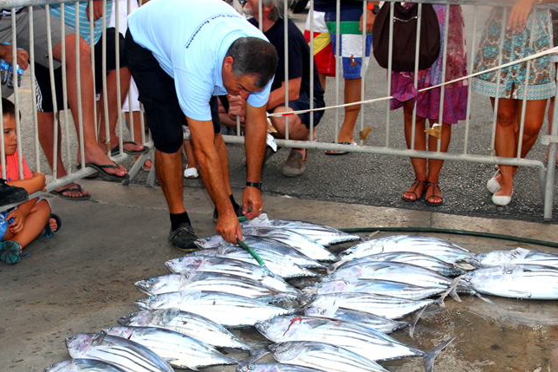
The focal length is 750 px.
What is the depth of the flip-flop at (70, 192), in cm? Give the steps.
Endpoints: (50, 192), (90, 196)
Actual size ≈ 30.9 cm
Size in the image = √((90 - 50)² + (196 - 192)²) = 40 px
Depth = focal length · actual size / size in the image = 750 · 30.9 / 40 = 579.4 cm
